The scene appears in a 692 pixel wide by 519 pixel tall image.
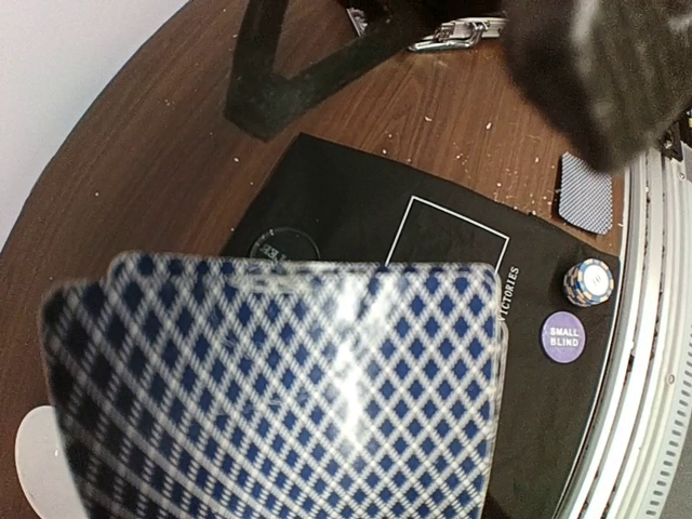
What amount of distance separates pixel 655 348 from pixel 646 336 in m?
0.02

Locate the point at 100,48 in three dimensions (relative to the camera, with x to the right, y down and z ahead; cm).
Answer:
(-36.5, -31.5, 36.2)

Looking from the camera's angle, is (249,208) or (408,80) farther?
(408,80)

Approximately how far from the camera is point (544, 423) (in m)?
0.27

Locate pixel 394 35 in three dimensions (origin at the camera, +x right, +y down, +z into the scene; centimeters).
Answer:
(1.2, -7.4, 9.9)

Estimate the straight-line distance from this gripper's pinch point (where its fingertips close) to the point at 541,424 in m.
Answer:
0.25

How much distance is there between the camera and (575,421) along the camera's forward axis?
267 mm

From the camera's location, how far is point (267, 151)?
0.35 meters

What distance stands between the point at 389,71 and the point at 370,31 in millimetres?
335

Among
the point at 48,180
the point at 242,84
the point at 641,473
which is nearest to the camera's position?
the point at 242,84

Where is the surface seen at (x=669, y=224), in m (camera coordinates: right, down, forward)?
(0.386, -0.055, 0.331)

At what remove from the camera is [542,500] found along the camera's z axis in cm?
24.7

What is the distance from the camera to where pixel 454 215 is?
31.6 cm

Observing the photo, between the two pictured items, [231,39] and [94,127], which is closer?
[94,127]

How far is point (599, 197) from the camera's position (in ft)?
1.10

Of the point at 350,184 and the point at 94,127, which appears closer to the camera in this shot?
the point at 350,184

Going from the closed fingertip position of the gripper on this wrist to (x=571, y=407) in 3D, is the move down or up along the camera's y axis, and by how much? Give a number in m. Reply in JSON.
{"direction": "down", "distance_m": 0.071}

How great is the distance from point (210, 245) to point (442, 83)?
314 millimetres

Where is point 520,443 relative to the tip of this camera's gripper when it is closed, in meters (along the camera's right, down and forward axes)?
(0.139, 0.096, 0.170)

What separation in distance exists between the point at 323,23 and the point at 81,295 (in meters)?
0.51

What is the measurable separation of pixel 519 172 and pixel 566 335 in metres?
0.17

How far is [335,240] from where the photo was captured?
0.31 m

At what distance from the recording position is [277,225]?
0.32 meters

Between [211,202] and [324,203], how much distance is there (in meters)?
0.12

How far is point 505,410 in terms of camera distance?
273 millimetres

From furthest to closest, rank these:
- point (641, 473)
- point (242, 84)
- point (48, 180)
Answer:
point (48, 180)
point (641, 473)
point (242, 84)

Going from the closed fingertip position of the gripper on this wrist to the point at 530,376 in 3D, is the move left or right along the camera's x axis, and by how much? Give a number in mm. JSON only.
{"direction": "right", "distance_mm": 150}
